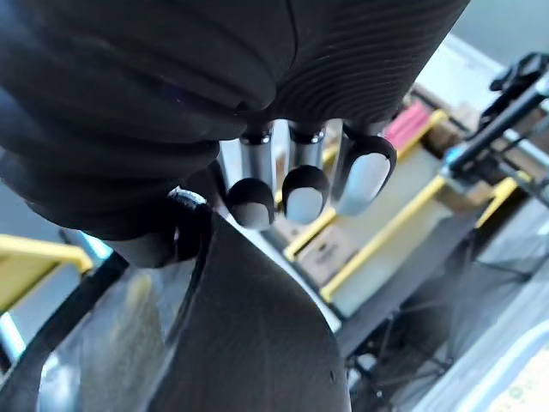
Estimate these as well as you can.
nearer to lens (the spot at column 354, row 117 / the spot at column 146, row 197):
spot at column 146, row 197
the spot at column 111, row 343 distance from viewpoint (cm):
8
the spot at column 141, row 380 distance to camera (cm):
7
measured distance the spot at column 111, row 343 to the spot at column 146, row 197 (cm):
5
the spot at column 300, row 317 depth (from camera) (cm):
8
